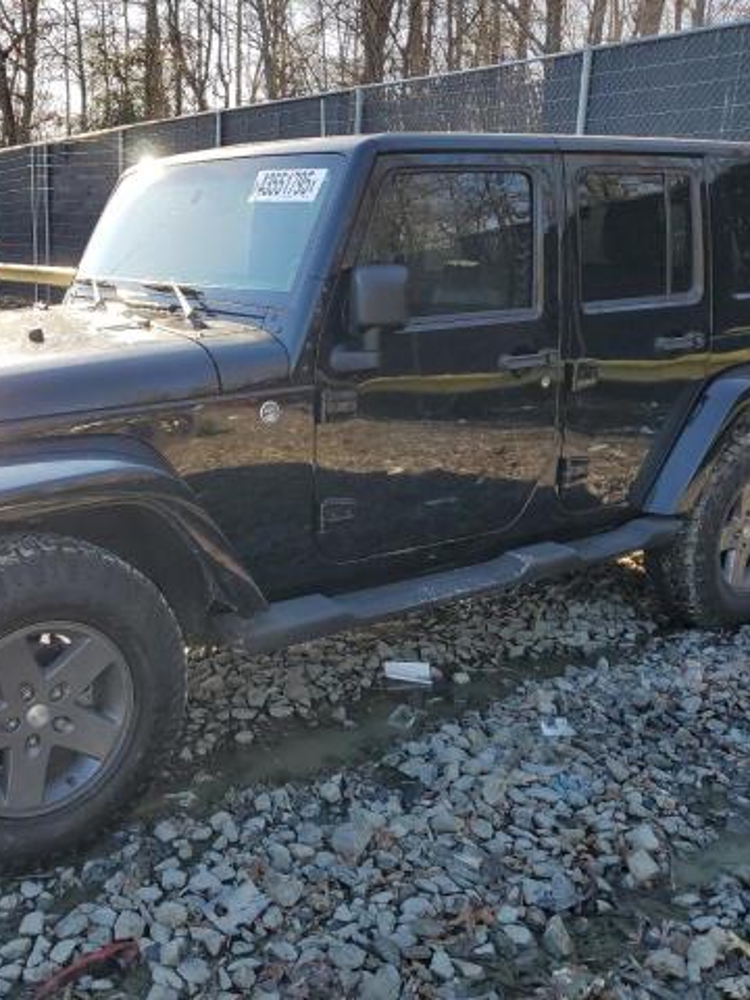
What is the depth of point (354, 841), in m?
3.01
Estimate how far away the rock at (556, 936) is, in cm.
263.1
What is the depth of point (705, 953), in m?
2.58
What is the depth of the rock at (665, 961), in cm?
254.5
